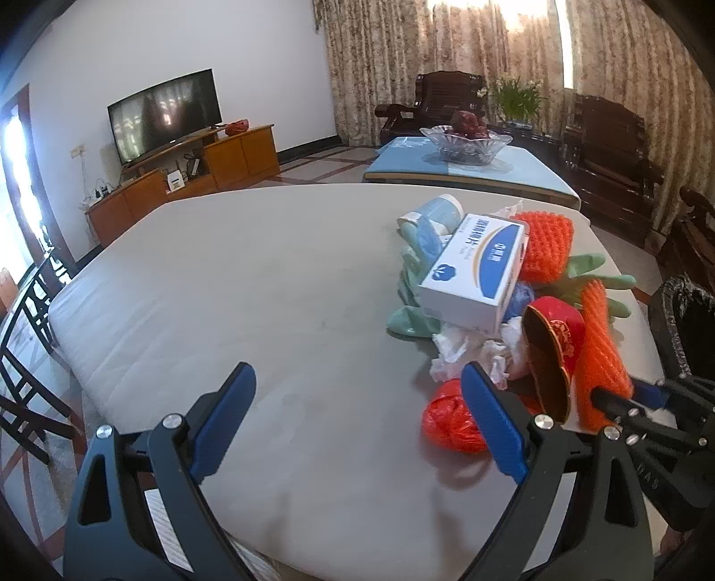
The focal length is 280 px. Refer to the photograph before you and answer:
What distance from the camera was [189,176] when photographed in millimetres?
2259

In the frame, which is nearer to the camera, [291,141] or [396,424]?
[396,424]

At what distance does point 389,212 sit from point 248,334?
30.7 cm

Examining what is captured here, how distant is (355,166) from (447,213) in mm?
2559

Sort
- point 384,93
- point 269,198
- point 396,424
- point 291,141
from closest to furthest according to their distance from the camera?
point 396,424 < point 269,198 < point 384,93 < point 291,141

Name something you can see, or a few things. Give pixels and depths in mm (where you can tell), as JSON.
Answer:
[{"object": "glass fruit bowl", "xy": [465, 143]}, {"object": "grey table", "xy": [268, 286], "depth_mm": 329}, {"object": "TV", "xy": [166, 112], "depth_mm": 1681}, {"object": "red plastic bag", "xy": [452, 416], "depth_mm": 146}]

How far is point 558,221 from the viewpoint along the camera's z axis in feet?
0.70

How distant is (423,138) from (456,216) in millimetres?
869

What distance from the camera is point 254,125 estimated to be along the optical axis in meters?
2.61

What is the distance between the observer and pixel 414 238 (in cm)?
25.3

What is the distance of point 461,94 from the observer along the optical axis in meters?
2.00

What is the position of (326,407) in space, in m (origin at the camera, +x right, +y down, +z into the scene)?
(-0.026, 0.089, 0.201)

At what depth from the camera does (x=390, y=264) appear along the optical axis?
33.8cm

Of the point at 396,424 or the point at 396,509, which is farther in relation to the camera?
the point at 396,424

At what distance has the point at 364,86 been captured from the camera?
2840mm

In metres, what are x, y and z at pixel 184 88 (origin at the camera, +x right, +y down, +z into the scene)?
(-1.709, -1.993, 1.684)

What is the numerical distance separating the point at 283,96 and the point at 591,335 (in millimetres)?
3752

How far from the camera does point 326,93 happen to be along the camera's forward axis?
3.14 m
